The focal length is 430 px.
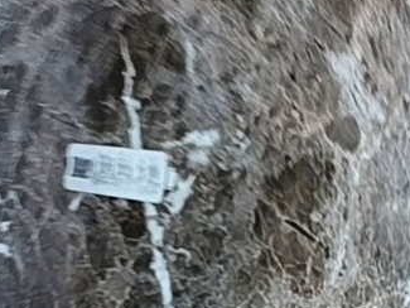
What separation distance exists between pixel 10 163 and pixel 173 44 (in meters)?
0.110

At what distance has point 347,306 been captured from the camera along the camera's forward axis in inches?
7.18

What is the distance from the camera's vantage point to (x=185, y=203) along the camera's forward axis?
0.203 meters

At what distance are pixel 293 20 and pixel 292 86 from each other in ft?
0.111

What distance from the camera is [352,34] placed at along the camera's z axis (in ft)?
0.641

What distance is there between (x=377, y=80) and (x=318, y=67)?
0.094 feet

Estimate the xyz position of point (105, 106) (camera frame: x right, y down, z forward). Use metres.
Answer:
(-0.051, -0.025, 0.217)

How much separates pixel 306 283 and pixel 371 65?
10.7 centimetres

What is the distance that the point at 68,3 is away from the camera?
0.230 metres

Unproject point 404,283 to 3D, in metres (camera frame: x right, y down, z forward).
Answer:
(0.092, 0.058, 0.178)

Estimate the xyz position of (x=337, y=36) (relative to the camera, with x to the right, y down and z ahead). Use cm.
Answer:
(6.2, -5.8, 19.7)

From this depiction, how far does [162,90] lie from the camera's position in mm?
212

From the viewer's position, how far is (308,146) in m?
0.194

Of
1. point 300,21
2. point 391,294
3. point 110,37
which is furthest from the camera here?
point 110,37

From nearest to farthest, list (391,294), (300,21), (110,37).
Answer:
(391,294)
(300,21)
(110,37)

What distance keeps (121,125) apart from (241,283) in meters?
0.097

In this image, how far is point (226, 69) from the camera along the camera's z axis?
8.12 inches

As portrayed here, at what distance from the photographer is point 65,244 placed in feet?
0.704

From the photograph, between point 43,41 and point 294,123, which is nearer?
point 294,123

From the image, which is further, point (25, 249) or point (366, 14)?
point (25, 249)

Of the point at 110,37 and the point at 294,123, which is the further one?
the point at 110,37

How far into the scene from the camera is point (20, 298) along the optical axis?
218mm

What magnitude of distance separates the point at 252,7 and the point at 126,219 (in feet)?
0.399
